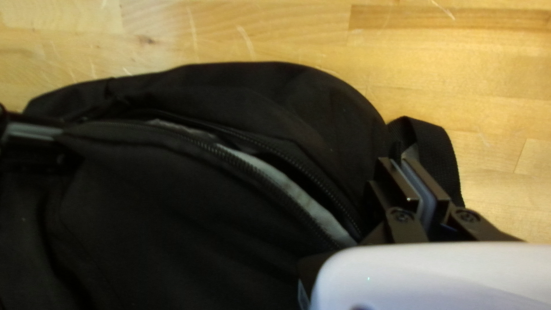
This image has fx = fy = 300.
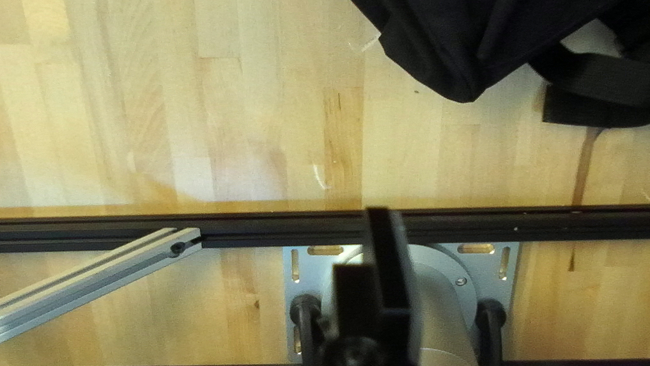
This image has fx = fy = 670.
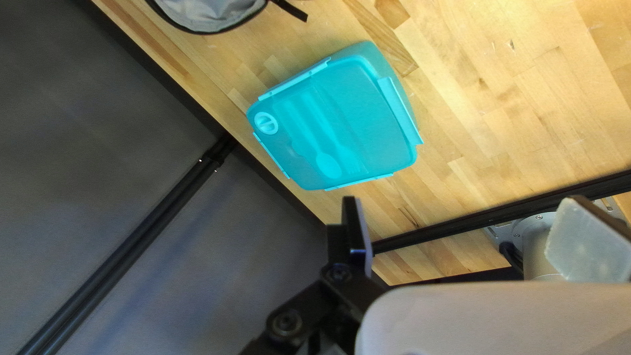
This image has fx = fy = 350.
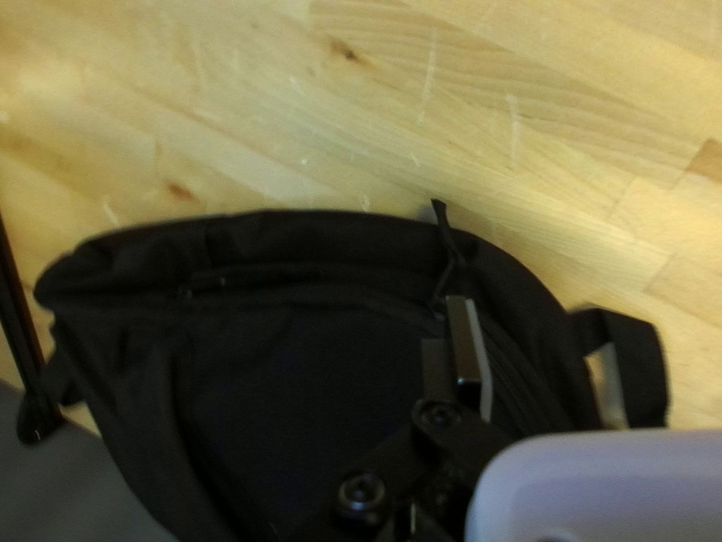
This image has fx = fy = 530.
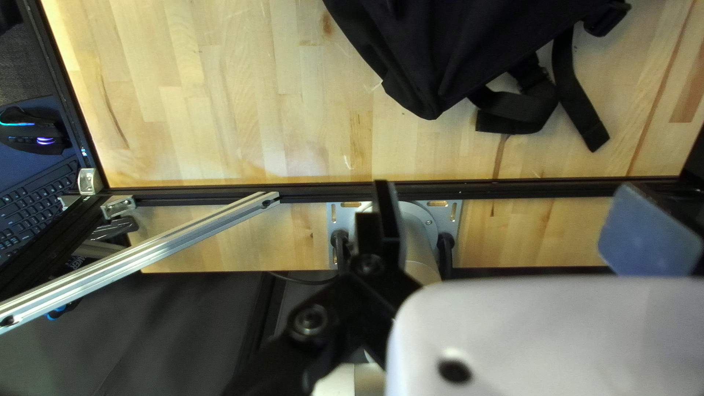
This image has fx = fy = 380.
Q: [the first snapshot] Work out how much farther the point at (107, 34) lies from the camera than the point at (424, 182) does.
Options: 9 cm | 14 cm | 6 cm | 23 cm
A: 14 cm
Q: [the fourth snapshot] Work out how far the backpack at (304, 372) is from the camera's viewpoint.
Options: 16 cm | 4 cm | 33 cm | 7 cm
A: 33 cm
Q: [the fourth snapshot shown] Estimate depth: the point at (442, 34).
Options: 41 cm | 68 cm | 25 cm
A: 25 cm
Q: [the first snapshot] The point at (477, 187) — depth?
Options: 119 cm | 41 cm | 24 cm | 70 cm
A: 24 cm
